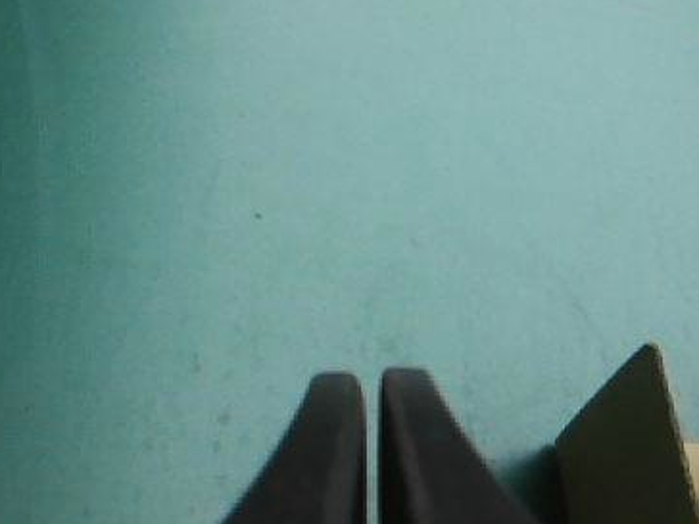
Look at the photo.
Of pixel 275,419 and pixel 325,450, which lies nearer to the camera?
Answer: pixel 325,450
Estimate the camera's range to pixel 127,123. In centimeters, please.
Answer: 37.5
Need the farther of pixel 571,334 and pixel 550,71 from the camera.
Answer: pixel 550,71
